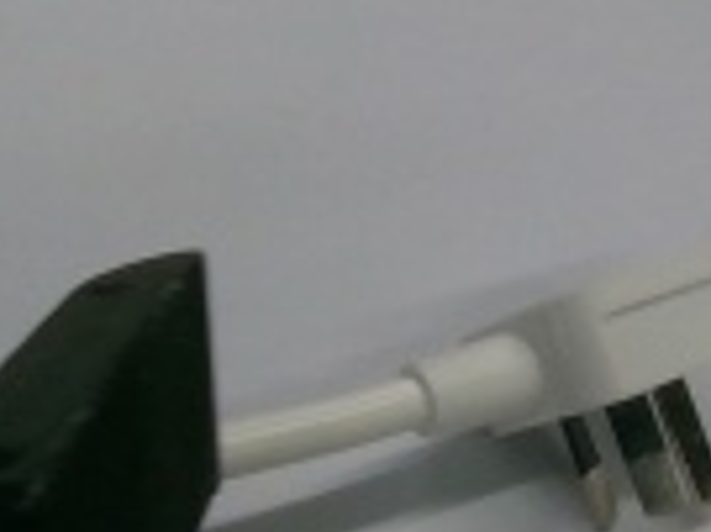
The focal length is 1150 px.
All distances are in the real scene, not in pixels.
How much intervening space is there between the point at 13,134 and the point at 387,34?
0.262 ft

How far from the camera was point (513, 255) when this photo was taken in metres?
0.205

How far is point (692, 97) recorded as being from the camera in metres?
0.247

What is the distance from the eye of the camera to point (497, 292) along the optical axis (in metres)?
0.198

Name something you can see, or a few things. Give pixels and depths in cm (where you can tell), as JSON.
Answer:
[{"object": "white cord", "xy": [308, 424]}, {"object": "plug", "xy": [624, 345], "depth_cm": 15.2}]

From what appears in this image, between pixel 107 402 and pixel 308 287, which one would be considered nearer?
pixel 107 402

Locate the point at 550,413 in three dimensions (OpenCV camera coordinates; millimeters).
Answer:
(27, 21, 158)

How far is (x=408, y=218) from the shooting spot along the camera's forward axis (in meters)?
0.206

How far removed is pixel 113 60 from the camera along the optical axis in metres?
0.219

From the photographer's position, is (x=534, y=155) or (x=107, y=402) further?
(x=534, y=155)

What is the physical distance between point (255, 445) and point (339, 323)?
47mm

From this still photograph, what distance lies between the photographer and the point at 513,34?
0.249 meters

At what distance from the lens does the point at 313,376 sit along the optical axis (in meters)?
0.180

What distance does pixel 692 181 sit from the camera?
228 millimetres

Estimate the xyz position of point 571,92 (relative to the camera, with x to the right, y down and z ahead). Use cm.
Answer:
(4.6, -3.7, 23.9)

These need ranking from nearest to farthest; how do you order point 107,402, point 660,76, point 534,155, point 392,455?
point 107,402 → point 392,455 → point 534,155 → point 660,76
